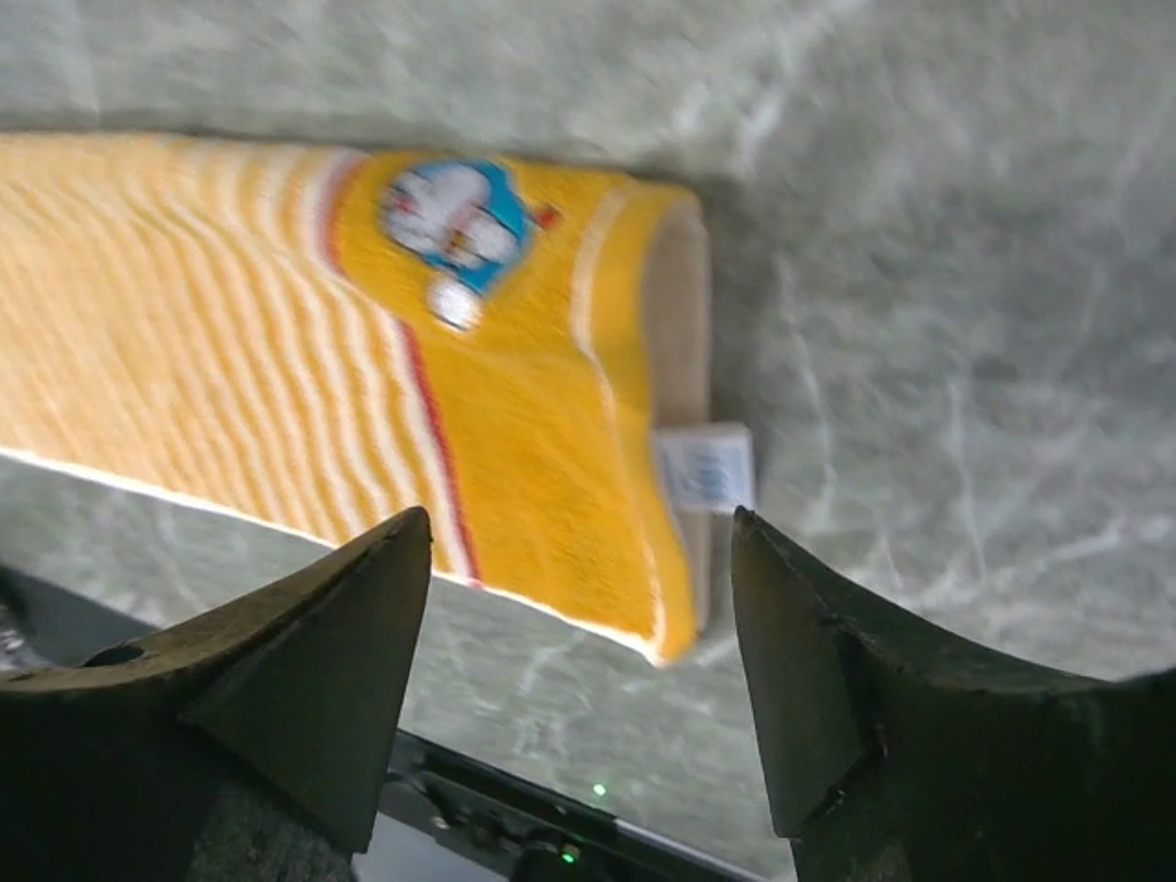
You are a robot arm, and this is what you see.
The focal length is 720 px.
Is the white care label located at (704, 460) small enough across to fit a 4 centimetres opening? Yep
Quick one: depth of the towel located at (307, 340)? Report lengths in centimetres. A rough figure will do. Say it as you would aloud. Twenty-four centimetres
